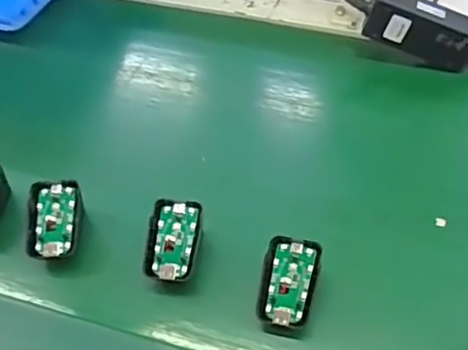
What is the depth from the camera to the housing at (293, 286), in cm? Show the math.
Opposite edges: (296, 239), (280, 334)
Real span parallel to the image plane: about 7.6 cm
Span in pixels = sqrt((296 - 280)^2 + (334 - 239)^2) = 96 px
Focal length: about 620 px
Distance from the camera = focal length * real span / span in pixels = 620 * 7.6 / 96 = 49.1 cm
